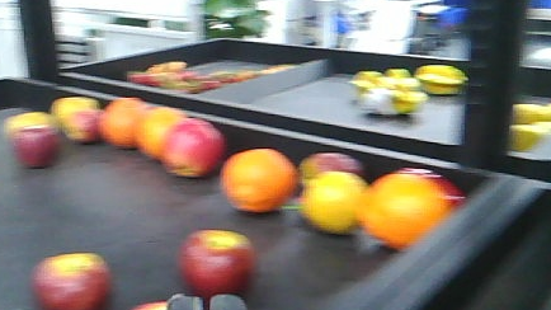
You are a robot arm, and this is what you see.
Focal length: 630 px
Query: Do you know how wide the orange located at column 259, row 177 is in millimeters? Roughly is fine. Say it as you would aloud.
Result: One hundred nine millimetres.
Query: Jaw opening for the yellow fruit located at column 331, row 196 in millimeters? Roughly is fine. Say it as you would aloud.
Result: Seventy-two millimetres.
Query: what depth is the orange located at column 259, row 177 at
Answer in millimeters. Roughly is fine. Say it as you would aloud.
Result: Eight hundred sixty-three millimetres.
Query: I want to know how far the dark red apple located at column 70, row 282 is from the camera. Answer in millimeters. Roughly is fine. Say it as you would aloud.
Result: Five hundred seventy millimetres.
